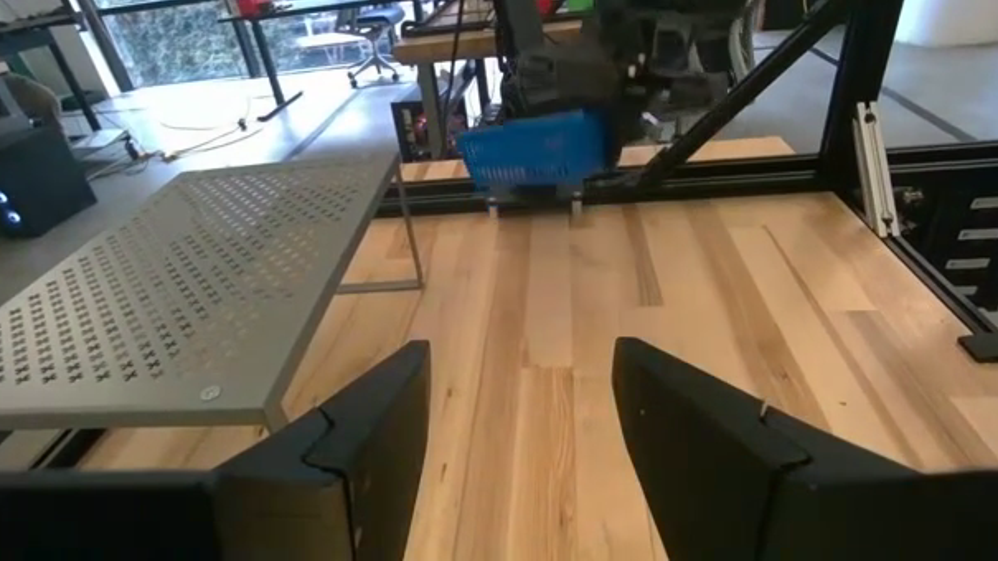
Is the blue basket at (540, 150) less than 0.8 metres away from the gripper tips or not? Yes
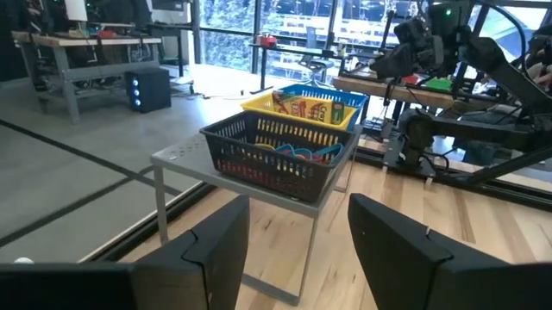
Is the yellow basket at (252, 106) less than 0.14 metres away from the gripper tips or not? No
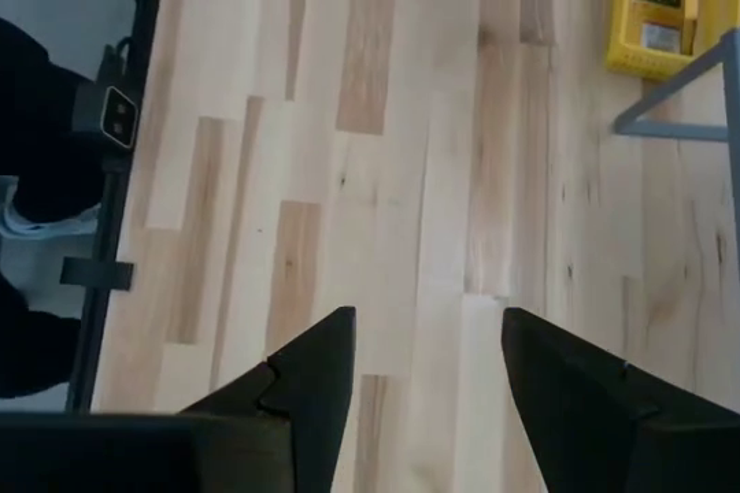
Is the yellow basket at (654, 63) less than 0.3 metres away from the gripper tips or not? No
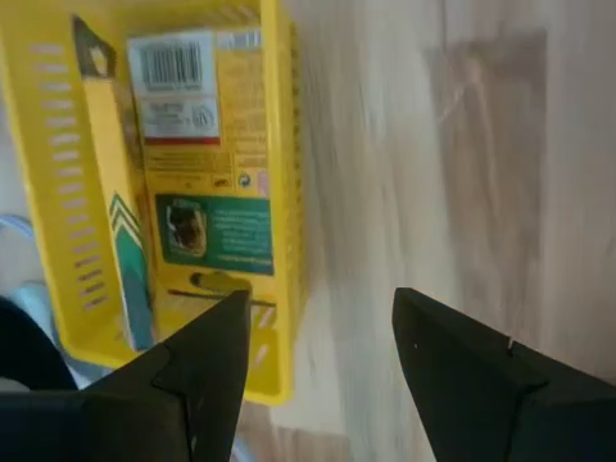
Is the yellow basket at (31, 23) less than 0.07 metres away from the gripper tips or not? No
